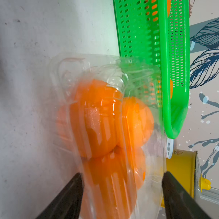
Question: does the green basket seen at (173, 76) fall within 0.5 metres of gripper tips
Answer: yes

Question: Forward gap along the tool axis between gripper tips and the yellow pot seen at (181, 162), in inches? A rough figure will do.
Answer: 8 inches

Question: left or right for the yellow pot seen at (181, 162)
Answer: right

